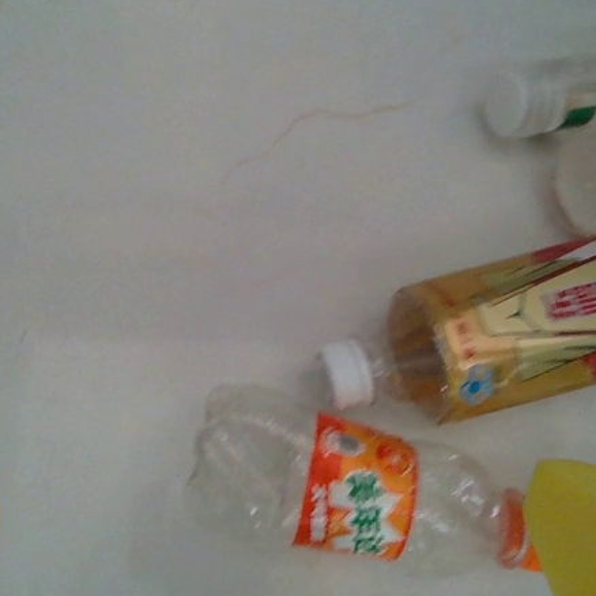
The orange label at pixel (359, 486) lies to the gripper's right.
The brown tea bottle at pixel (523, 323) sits 0.169 m from the gripper's fingertips.
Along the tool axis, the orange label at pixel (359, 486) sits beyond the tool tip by 0.080 m.
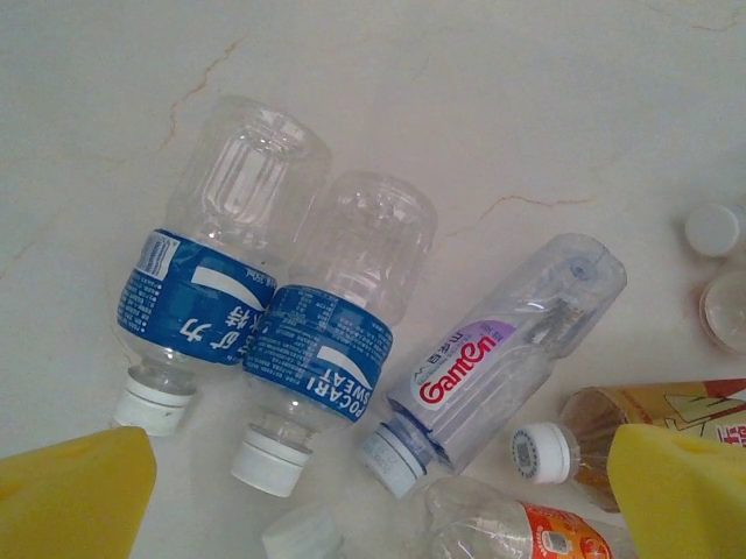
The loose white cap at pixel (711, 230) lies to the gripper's right.
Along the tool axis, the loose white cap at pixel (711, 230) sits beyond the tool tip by 0.235 m.
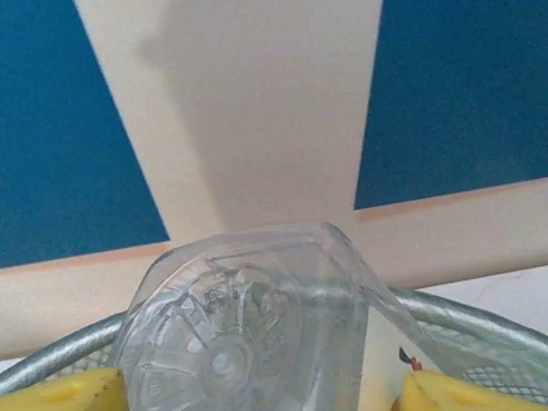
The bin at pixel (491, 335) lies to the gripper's right.
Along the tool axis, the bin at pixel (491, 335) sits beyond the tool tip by 0.037 m.
